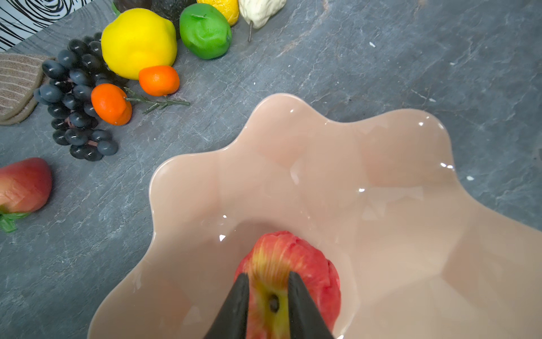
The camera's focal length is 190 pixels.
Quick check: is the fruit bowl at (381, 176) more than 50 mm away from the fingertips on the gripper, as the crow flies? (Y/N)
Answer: Y.
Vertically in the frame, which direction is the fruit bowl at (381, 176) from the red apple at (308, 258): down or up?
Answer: Up.
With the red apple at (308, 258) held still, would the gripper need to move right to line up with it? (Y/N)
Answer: Y.
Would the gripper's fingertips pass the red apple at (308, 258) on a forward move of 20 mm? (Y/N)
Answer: Y.
